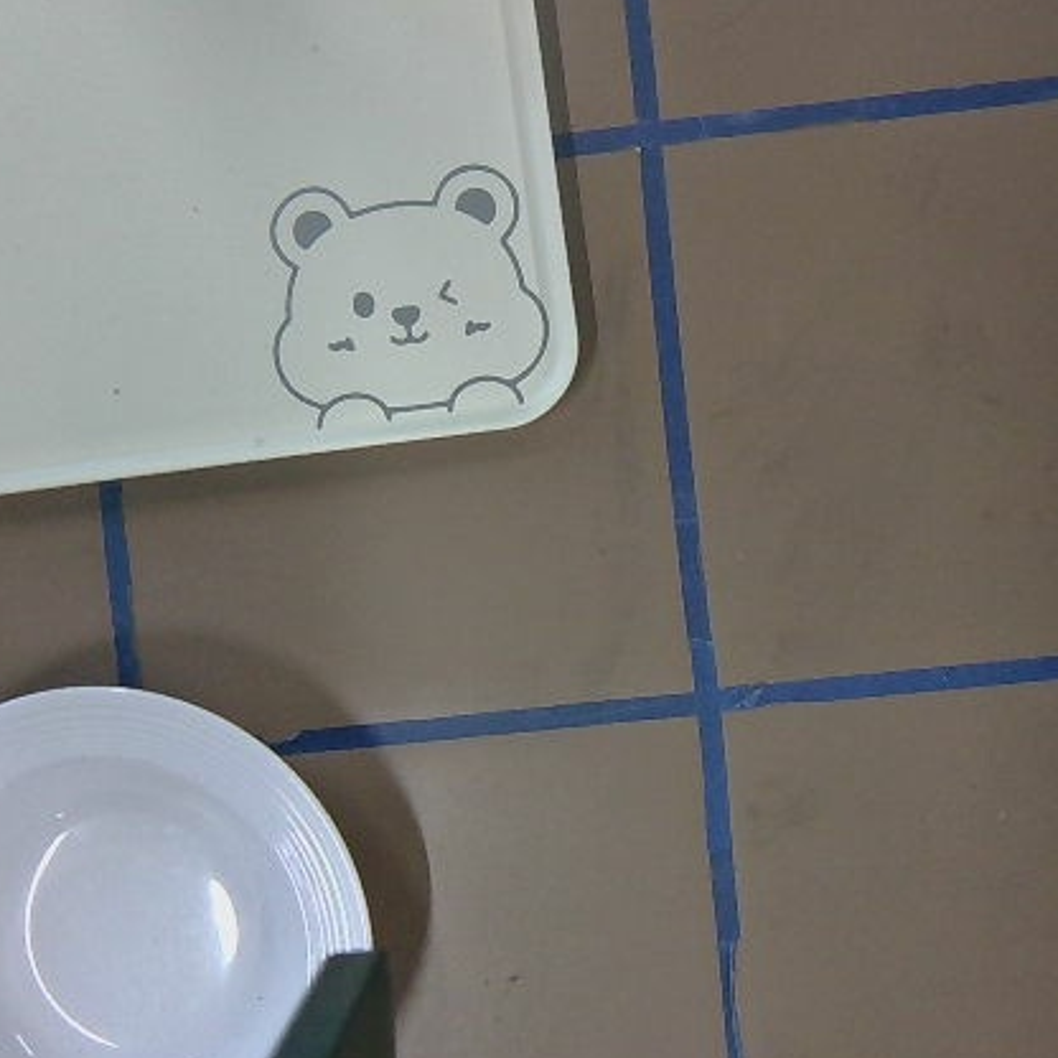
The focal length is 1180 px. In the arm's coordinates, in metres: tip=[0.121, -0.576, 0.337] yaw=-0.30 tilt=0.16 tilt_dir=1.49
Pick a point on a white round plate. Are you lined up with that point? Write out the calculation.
White round plate: pixel (100, 893)
Spot straight below the gripper: (717, 714)
Gap right in the image ≈ -0.264 m
Gap up in the image ≈ -0.071 m
Image right, in the arm's axes = (cos(yaw), sin(yaw)) = (cos(-0.30), sin(-0.30)) = (0.955, -0.296)
Image up, in the arm's axes = (-sin(yaw), cos(yaw)) = (0.296, 0.955)
Move = gap right × image right + gap up × image up = -0.264 × (0.955, -0.296) + (-0.071) × (0.296, 0.955) = (-0.273, 0.010) m
Goal = tip + move = (0.121, -0.576) + (-0.273, 0.010) = (-0.152, -0.566) m
Length of the move = √((-0.273)² + 0.010²) = 0.273 m
Lined up (within 0.02 m)? 0.273 ≥ 0.02, so no
